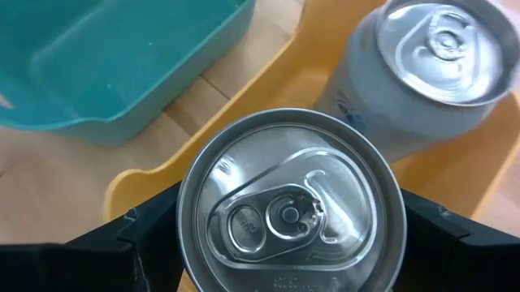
Question: To push the silver can at pixel (421, 79) toward the gripper, which side of it should your hand go on, right or left, as seen from the camera?
(A) left
(B) right
Answer: (B) right

Question: In a horizontally flipped, selfie-style version of this photo, is the orange tray at pixel (452, 173) on the right or left?
(A) right
(B) left
Answer: (B) left

